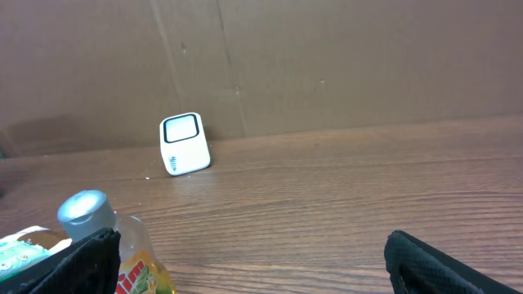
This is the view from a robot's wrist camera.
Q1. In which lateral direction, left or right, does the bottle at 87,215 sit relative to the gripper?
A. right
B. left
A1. B.

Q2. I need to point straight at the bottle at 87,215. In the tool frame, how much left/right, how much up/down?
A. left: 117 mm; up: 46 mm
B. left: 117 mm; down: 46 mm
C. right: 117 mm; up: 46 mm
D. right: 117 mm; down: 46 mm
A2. B.

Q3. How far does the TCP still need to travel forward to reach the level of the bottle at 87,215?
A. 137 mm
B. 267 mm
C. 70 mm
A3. C.

